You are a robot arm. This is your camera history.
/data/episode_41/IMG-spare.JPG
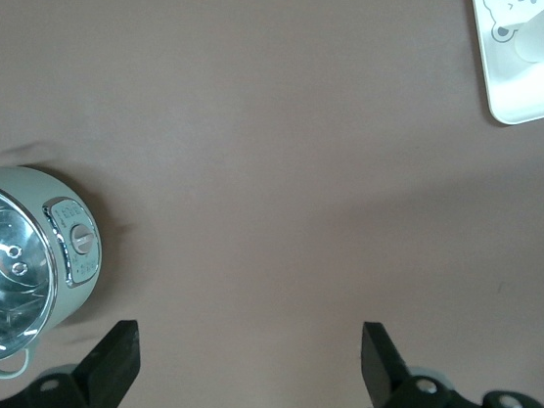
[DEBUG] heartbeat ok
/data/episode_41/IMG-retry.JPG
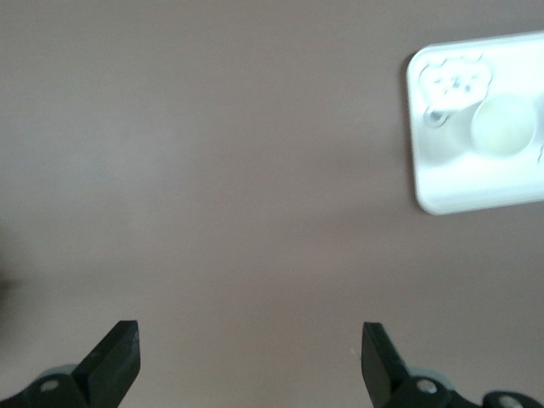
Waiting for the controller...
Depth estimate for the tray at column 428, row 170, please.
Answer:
Roughly 0.52 meters from the viewpoint.
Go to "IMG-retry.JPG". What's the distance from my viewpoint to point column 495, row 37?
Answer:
About 0.50 meters from the camera.
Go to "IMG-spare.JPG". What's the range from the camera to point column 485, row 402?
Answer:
Close to 0.10 meters.
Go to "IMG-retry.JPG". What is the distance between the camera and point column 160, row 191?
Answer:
Looks like 0.51 meters.
